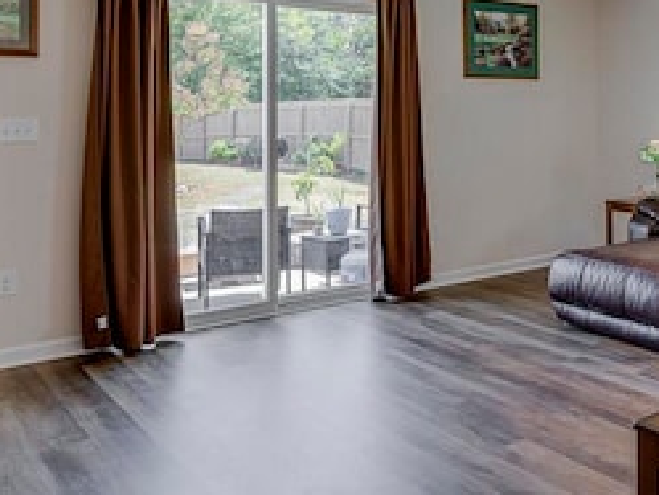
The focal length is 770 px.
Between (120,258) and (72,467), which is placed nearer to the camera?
(72,467)

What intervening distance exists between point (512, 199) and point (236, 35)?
8.32 ft

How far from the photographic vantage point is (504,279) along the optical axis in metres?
5.86

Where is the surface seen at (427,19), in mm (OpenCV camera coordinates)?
(707, -1656, 5408)

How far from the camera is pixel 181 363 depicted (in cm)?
434

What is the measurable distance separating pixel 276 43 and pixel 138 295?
1691mm

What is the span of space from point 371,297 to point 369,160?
942 mm

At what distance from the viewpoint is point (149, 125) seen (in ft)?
14.8

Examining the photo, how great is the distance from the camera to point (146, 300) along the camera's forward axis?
4.60 meters

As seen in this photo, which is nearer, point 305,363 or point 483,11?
point 305,363

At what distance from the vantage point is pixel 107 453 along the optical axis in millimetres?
3309

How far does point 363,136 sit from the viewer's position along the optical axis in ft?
17.4

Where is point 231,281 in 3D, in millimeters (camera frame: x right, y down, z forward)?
(-552, 180, 5073)

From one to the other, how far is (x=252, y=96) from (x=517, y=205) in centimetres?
237

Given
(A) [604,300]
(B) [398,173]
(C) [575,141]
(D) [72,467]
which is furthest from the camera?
(C) [575,141]

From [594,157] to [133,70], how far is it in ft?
13.0

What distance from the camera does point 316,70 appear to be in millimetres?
5093

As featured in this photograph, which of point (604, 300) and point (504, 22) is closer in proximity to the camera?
point (604, 300)

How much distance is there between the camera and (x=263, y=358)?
14.2 feet

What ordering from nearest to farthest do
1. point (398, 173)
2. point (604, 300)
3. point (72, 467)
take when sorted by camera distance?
point (72, 467)
point (604, 300)
point (398, 173)

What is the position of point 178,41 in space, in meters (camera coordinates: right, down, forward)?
(-0.85, -1.23, 4.67)

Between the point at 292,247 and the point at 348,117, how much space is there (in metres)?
0.93

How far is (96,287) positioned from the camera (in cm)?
452
